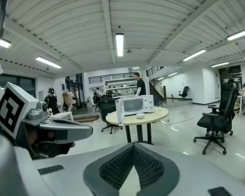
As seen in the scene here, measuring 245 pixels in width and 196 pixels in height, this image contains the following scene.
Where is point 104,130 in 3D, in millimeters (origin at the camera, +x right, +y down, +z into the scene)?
(-638, 1097, 2576)

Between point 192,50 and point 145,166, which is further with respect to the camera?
point 192,50

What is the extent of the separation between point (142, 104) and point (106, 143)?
139.2 centimetres

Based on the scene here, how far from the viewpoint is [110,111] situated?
2.241m

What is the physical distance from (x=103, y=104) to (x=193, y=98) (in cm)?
577.8

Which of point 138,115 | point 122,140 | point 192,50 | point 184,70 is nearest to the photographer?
point 138,115

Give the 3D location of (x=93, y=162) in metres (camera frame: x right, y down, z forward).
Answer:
(-0.028, 0.057, 0.057)

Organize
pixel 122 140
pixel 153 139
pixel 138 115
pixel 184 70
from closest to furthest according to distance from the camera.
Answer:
pixel 138 115 < pixel 153 139 < pixel 122 140 < pixel 184 70

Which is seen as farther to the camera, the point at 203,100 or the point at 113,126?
the point at 203,100

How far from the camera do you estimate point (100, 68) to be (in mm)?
4224

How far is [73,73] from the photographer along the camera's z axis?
13.787 feet

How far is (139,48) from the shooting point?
264.5cm

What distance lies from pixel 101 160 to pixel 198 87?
6.120m

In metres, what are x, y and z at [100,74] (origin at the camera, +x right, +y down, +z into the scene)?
(-1.646, -1.724, 5.718)

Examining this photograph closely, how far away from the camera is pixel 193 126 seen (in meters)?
1.630

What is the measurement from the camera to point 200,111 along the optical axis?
259.8 centimetres

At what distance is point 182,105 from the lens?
420.6 cm

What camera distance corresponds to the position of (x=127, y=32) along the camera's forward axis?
2.007 meters

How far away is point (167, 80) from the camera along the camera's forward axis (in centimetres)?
581.6

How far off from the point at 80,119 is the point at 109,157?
4.641 meters

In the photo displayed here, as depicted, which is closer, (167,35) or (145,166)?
(145,166)

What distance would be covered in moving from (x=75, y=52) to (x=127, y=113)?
318.0cm

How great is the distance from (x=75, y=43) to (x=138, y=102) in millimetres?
2741
